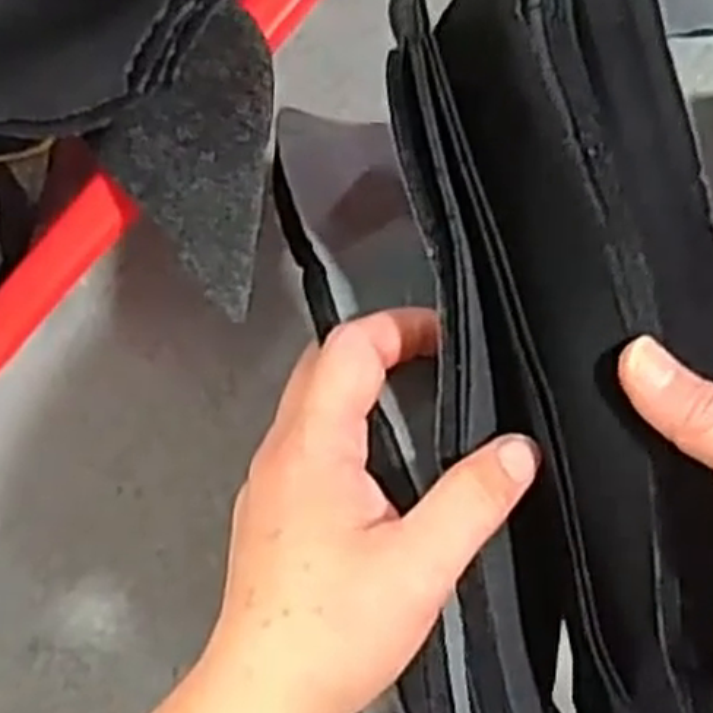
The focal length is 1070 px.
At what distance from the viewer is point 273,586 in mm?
299

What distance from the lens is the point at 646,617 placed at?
32.5 centimetres

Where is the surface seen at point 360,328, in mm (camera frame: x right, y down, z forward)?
(1, -9, 322)

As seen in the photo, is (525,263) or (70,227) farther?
(70,227)

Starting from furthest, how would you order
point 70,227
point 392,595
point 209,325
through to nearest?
point 209,325 > point 70,227 > point 392,595

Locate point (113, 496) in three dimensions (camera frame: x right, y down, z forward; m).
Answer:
(-0.118, 0.068, 0.534)

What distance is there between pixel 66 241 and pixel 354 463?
150 millimetres

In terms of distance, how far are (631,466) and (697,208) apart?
0.260 feet

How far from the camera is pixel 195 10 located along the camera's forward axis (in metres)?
0.32

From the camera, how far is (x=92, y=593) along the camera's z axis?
53.6 centimetres

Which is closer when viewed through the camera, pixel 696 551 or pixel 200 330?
pixel 696 551

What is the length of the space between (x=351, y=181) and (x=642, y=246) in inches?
4.55

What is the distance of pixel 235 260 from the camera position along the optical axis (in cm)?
35.8

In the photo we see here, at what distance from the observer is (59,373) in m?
0.53

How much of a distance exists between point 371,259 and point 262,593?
0.12 metres

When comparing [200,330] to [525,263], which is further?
[200,330]

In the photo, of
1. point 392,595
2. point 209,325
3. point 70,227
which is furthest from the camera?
point 209,325

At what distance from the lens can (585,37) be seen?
0.973 ft

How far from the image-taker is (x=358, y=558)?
11.30 inches

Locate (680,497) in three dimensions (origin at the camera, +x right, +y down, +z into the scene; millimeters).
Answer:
(97, 42, 321)

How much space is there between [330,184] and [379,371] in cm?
8.6

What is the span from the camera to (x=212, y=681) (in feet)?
0.99

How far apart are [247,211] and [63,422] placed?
0.22 m
